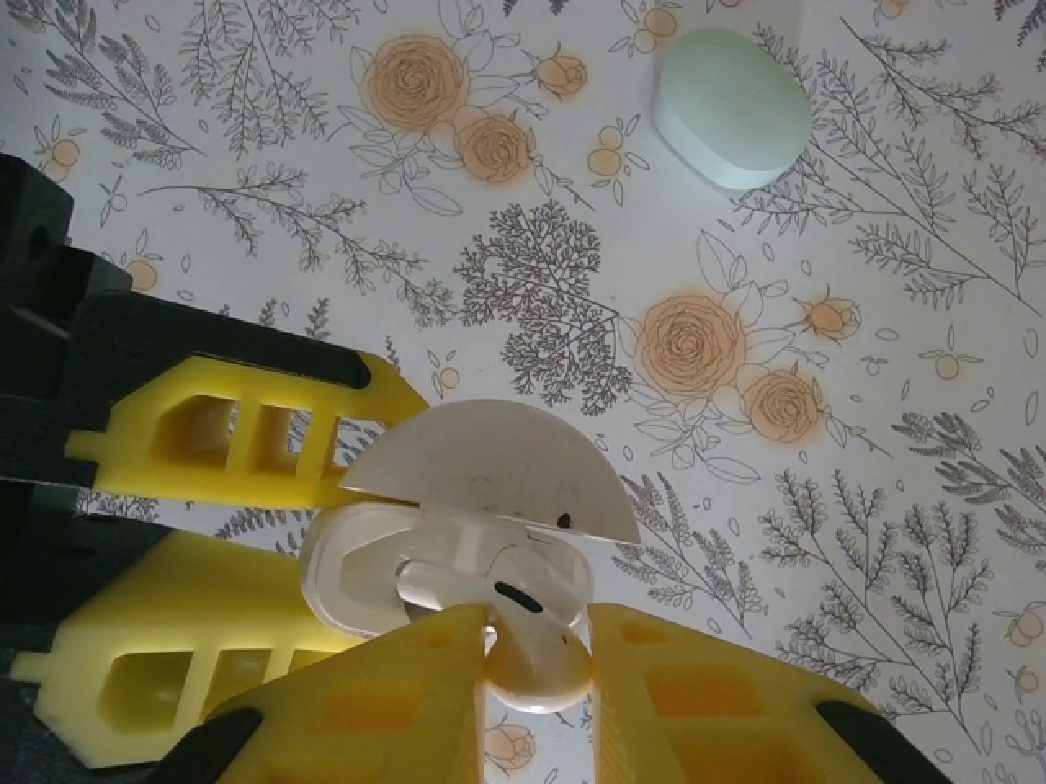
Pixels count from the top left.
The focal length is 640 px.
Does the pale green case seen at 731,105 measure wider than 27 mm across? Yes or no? yes
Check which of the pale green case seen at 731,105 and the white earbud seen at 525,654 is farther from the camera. the pale green case
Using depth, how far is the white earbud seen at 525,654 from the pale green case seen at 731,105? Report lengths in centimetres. 20.2 cm
